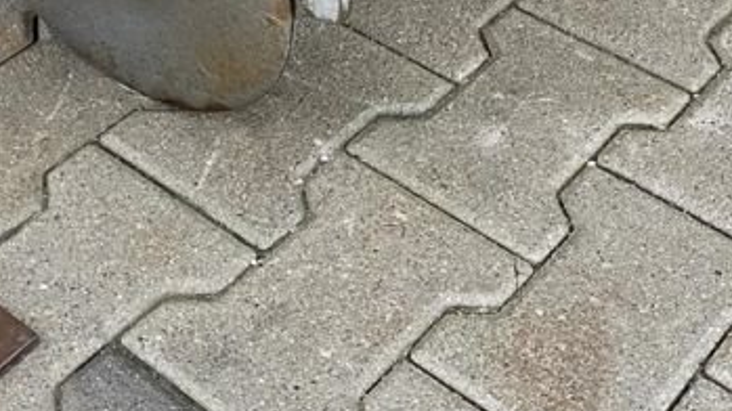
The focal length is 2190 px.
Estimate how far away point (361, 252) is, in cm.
112.4
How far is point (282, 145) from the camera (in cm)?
118.9
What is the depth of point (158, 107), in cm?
121.3
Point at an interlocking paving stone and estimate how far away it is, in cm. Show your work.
Location: (324, 317)
Endpoints: (202, 405), (454, 221)
Apparent size = √((454 - 202)² + (405 - 221)²) = 312 px
Physical size ≈ 15.5 cm
Depth = focal length · physical size / apparent size = 2190 · 15.5 / 312 = 108.8 cm
